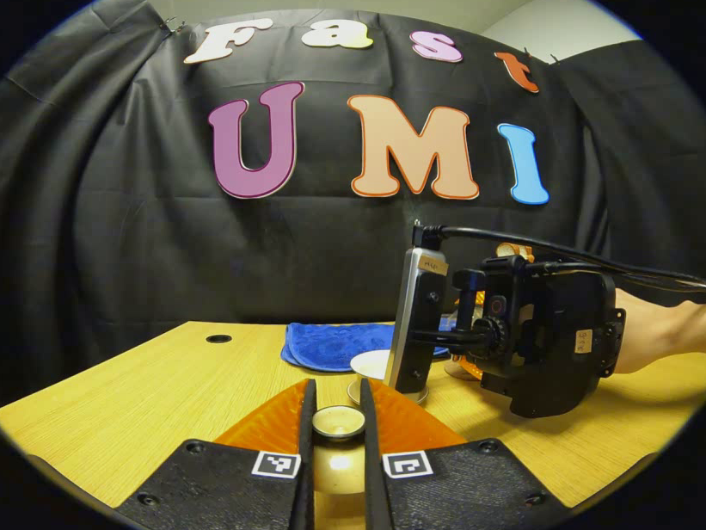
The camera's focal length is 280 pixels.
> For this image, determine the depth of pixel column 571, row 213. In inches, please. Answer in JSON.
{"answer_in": 26.9}
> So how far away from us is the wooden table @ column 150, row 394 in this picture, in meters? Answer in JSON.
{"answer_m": 0.226}
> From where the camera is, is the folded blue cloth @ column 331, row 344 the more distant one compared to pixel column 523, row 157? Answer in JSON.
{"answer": false}
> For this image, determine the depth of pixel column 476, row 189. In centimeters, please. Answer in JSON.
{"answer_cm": 64.8}
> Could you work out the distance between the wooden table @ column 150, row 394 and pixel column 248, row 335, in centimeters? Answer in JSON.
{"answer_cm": 31.1}
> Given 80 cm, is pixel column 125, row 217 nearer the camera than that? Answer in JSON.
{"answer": true}
